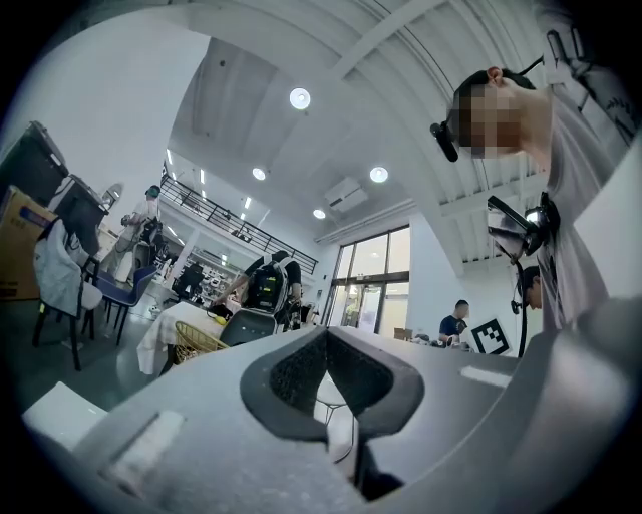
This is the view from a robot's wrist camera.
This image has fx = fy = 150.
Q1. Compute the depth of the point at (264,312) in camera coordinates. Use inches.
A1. 40.1

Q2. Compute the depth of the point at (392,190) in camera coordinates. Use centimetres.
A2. 488.0

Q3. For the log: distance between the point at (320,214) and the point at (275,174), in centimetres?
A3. 253.8

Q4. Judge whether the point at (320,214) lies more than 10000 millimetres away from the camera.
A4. No.

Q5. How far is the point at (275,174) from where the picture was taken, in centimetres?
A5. 573.2

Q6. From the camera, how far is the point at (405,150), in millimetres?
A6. 1144

